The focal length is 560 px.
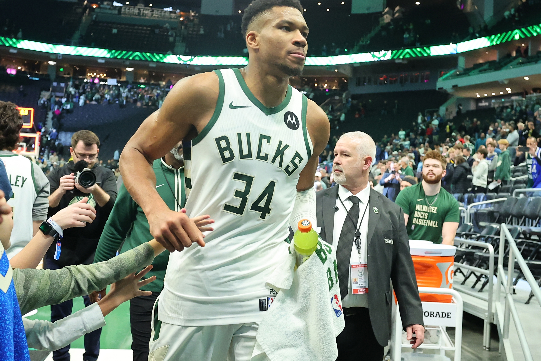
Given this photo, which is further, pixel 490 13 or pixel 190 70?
pixel 190 70

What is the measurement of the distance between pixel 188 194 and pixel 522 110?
22.6 meters

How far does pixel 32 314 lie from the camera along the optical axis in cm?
612

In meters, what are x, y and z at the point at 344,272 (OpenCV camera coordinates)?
(0.42, 0.52, 3.18)

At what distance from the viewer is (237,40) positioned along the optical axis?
123 ft

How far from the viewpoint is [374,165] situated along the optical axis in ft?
60.6

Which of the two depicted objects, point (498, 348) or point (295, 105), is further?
point (498, 348)

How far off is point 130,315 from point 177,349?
72.7 inches

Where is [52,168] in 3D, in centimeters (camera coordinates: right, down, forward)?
(-239, -13, 603)

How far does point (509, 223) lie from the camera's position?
34.1ft

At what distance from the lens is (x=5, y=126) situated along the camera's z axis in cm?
313

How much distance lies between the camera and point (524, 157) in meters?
14.4

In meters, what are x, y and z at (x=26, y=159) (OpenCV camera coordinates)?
(-1.43, -0.12, 3.22)

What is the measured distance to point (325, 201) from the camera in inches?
136

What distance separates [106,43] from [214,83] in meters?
37.6

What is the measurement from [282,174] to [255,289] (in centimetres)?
47

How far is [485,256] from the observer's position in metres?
7.72

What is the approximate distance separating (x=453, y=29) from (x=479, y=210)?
25.8 m

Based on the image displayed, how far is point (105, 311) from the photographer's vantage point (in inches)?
78.0

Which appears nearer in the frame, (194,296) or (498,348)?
(194,296)

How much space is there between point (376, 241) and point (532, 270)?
597 cm

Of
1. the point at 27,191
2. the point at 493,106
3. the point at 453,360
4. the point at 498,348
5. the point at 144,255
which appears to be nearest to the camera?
the point at 144,255

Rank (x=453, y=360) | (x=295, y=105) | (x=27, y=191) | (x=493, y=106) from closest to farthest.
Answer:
(x=295, y=105) → (x=27, y=191) → (x=453, y=360) → (x=493, y=106)
